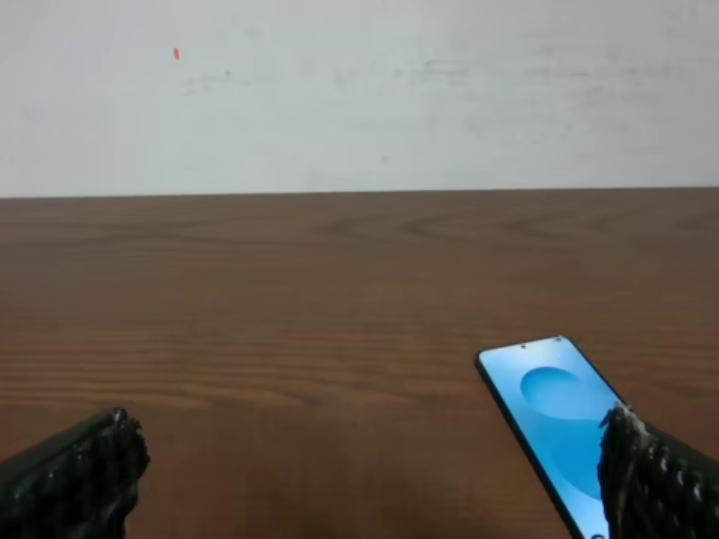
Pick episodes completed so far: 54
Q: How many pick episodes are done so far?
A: 54 pick episodes have been completed so far.
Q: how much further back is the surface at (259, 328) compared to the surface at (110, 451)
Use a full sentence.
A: Seen from the camera, the surface at (259, 328) lies further off than the surface at (110, 451) by about 30.4 cm.
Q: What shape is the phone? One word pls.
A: Rectangular
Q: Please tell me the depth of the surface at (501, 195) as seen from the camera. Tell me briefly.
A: The camera depth at the surface at (501, 195) is 59.9 cm.
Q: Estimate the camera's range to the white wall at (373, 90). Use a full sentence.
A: The distance from the camera to the white wall at (373, 90) is 55.1 cm.
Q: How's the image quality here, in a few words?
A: Slightly soft, with even lighting
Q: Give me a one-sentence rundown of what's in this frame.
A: A phone with a lit blue screen lies on a brown wood-grain surface, with two black textured gripper fingers at the lower corners and a scuffed white surface behind.
